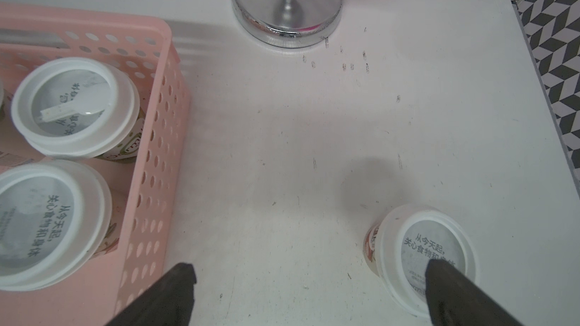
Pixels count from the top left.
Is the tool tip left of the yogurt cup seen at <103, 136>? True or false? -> False
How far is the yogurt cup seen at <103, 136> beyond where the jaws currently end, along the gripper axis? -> 8.5 centimeters
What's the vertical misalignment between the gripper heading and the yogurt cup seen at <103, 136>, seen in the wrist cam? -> Up by 1.1 centimeters
